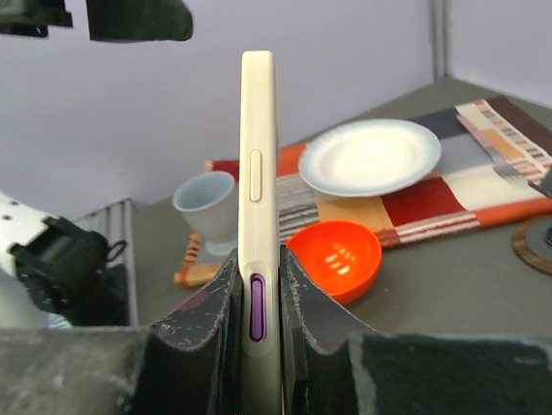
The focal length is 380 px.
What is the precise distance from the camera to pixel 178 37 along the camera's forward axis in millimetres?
186

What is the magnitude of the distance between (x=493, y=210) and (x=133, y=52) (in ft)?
1.93

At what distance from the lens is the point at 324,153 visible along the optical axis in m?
0.61

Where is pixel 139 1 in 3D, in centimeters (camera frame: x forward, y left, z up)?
(19.1, 6.9, 10.5)

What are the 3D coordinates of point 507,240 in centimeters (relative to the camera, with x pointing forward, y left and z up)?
(42.9, -26.4, -3.8)

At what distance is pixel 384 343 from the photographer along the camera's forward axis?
0.03 m

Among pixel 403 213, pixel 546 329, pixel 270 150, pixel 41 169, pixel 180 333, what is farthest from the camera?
pixel 41 169

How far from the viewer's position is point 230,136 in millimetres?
749

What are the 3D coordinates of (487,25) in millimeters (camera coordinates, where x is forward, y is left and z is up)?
(692, -390, 335)

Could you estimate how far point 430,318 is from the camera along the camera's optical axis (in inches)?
14.98

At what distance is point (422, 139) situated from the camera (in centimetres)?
56.8

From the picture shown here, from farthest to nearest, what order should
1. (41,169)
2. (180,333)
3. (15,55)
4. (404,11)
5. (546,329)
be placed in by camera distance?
(404,11)
(41,169)
(15,55)
(546,329)
(180,333)

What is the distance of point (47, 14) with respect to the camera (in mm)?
204

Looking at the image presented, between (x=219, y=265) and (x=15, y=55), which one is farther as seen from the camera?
(x=15, y=55)

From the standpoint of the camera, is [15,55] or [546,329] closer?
[546,329]

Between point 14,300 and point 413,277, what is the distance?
595 millimetres

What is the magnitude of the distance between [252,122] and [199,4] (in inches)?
23.32

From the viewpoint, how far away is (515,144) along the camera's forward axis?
1.817 ft

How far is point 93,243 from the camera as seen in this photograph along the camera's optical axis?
435 mm

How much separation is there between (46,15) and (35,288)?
12.10 inches

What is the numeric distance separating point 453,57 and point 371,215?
0.51 meters

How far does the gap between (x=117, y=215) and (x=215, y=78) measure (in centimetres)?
31.3

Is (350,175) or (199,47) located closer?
(350,175)
